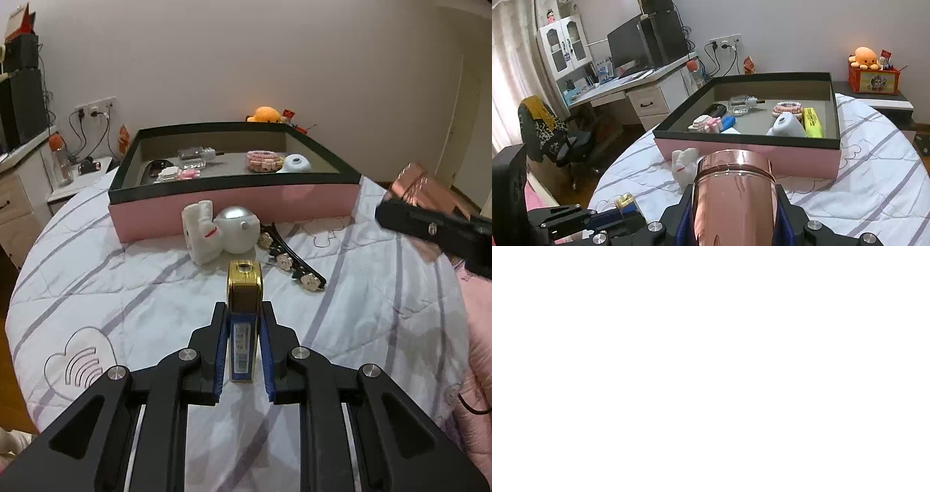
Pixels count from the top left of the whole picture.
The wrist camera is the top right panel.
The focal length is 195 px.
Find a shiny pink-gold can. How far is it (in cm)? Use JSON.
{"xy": [735, 205], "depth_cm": 7.8}
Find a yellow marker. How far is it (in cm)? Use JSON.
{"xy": [812, 122], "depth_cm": 28.2}
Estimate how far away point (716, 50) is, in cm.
130.8
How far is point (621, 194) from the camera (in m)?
0.266
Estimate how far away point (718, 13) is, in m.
1.134
